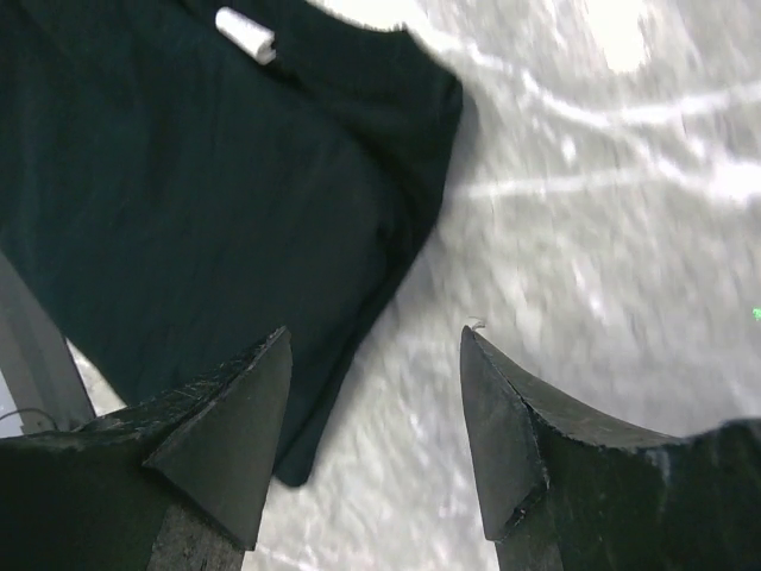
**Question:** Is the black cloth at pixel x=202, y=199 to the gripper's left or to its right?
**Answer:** Left.

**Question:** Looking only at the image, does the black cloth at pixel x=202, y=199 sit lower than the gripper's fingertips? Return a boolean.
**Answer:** False.

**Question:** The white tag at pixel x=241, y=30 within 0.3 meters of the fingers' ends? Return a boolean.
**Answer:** True

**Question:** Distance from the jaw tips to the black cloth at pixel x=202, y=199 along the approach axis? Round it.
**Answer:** 10 centimeters.

